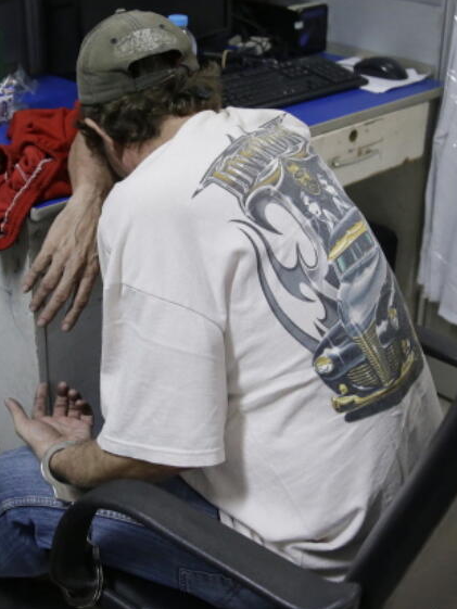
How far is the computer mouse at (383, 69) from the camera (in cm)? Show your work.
Opposite edges: (353, 66), (408, 74)
Actual size ~ 12.5 cm
Size in the image = sqrt((408 - 353)**2 + (74 - 66)**2) = 56 px
Focal length ~ 1010 px
Distance from the camera = focal length * actual size / size in the image = 1010 * 12.5 / 56 = 225.4 cm
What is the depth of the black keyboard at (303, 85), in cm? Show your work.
Opposite edges: (222, 96), (364, 78)
Actual size ~ 31.0 cm
Size in the image = sqrt((364 - 222)**2 + (96 - 78)**2) = 143 px
Distance from the camera = focal length * actual size / size in the image = 1010 * 31.0 / 143 = 219.0 cm
